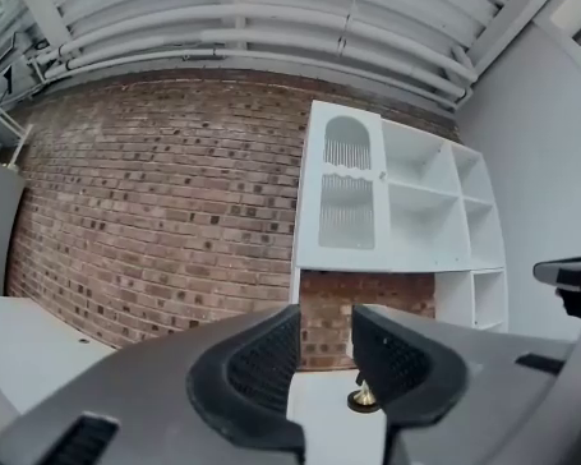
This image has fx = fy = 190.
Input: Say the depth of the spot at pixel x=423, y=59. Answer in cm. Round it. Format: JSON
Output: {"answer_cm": 78}
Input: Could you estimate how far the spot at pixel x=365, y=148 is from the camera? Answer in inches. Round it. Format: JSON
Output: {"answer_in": 25}
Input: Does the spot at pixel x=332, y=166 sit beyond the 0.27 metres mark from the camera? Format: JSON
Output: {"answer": true}
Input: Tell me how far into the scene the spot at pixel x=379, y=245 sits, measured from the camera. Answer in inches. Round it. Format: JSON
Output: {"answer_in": 22}
